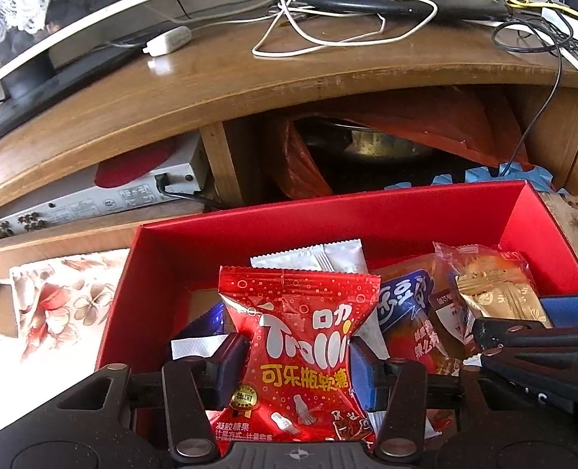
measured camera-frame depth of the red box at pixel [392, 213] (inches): 8.6
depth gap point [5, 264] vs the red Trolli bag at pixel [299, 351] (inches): 6.5
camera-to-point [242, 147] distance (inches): 11.7
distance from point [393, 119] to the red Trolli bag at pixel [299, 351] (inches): 10.2
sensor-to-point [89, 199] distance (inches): 11.7
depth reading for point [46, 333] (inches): 10.0
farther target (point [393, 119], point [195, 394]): point [393, 119]
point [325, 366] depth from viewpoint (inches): 5.3
